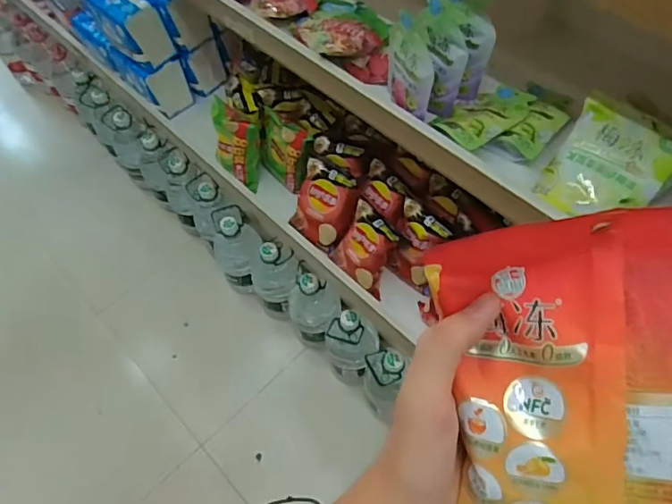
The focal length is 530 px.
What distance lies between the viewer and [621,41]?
3.212 ft

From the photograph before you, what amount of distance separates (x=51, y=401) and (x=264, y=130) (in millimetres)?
1062

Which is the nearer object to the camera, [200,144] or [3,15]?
[200,144]

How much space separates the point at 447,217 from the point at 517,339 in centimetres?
87.9

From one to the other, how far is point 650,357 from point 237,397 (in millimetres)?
1705

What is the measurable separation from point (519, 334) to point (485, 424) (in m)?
0.049

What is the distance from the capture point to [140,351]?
1.690 m

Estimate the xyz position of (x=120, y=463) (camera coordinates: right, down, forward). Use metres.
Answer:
(-0.629, 0.616, 1.544)

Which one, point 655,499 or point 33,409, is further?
point 33,409

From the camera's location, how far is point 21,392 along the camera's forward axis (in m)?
1.604

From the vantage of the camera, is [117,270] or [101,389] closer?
[101,389]

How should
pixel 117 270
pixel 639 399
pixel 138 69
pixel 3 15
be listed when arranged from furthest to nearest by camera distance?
pixel 3 15
pixel 117 270
pixel 138 69
pixel 639 399

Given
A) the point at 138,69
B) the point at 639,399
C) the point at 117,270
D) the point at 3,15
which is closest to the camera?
the point at 639,399

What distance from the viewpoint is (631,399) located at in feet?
0.794

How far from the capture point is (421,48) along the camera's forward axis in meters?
0.824

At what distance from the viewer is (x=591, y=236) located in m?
0.256

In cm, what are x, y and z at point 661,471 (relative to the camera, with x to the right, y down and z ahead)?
(15.0, 10.1, 24.5)

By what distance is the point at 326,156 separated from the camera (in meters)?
1.225

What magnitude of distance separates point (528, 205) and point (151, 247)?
1.444 m

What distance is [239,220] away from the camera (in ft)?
5.165

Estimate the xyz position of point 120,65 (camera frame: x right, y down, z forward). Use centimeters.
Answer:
(-61.3, -52.9, 150.5)

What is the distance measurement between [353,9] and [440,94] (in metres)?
0.328

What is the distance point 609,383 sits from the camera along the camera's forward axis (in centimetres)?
24.5
